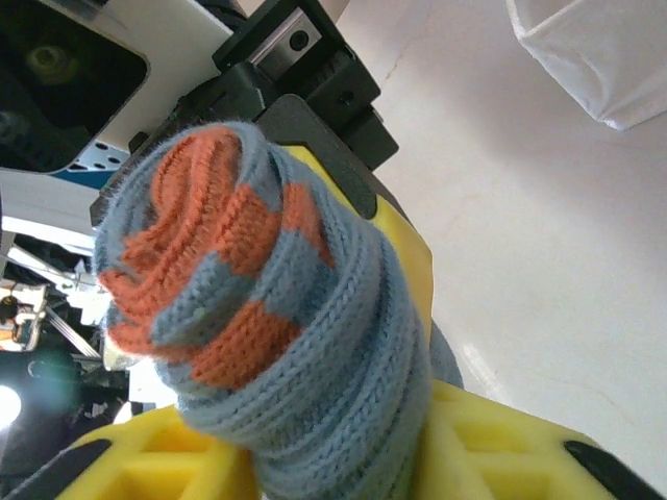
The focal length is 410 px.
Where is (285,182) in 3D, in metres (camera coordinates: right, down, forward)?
(-0.007, -0.010, 0.061)

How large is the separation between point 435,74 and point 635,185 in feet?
0.741

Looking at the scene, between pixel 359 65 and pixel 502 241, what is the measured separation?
0.209m

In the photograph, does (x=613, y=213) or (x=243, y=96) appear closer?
(x=243, y=96)

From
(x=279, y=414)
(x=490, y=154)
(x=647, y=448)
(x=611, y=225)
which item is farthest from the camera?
(x=490, y=154)

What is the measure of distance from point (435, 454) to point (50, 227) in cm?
41.0

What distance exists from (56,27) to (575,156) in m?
0.290

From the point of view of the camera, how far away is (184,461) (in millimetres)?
59

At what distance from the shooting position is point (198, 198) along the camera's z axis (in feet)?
0.186

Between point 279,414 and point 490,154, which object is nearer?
point 279,414

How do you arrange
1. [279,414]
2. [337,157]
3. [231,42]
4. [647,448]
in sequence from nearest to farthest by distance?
1. [279,414]
2. [337,157]
3. [231,42]
4. [647,448]

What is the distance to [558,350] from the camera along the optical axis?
249mm

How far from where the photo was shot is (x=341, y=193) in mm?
96

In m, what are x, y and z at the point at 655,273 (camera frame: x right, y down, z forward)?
(0.176, 0.013, 0.221)

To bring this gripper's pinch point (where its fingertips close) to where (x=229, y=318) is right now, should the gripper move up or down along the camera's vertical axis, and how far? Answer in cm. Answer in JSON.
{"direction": "up", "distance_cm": 2.4}

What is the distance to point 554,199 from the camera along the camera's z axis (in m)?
0.275

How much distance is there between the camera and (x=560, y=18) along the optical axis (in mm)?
188

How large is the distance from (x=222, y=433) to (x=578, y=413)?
0.792ft

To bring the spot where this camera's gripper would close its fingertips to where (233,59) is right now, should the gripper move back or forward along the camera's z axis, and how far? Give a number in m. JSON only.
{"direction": "forward", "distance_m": 0.035}

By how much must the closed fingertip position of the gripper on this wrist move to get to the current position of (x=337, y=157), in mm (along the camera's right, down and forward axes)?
(0, -56, 7)

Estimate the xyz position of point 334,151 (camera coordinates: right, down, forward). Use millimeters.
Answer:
(1, -24, 102)

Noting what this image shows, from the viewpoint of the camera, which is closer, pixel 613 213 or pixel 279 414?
pixel 279 414

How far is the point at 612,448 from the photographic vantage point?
0.706ft

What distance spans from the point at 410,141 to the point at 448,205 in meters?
0.094

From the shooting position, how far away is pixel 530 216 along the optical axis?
0.939 ft

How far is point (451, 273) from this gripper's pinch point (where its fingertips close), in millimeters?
250

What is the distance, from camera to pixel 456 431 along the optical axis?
67mm
